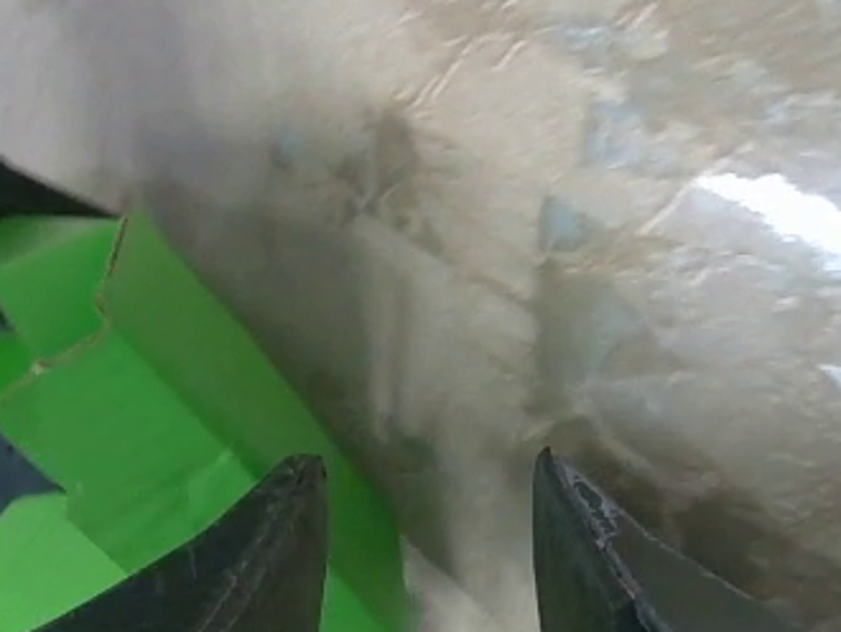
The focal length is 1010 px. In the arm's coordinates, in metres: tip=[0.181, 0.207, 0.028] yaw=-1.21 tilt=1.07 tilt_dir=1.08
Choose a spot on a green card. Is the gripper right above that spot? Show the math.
Green card: at (146, 424)
Where the gripper would land: (520, 448)
Error right in the picture ~ -0.018 m
Error up in the picture ~ 0.009 m
Picture right, in the arm's axes = (cos(yaw), sin(yaw)) = (cos(-1.21), sin(-1.21)) = (0.353, -0.936)
Picture up, in the arm's axes = (-sin(yaw), cos(yaw)) = (0.936, 0.353)
Move = error right * picture right + error up * picture up = -0.018 * (0.353, -0.936) + 0.009 * (0.936, 0.353) = (0.002, 0.020) m
Goal = tip + move = (0.181, 0.207) + (0.002, 0.020) = (0.183, 0.227) m
Distance to move = sqrt(0.002**2 + 0.020**2) = 0.02010 m
Lined up (within 0.02 m)? 0.02010 >= 0.02, so no
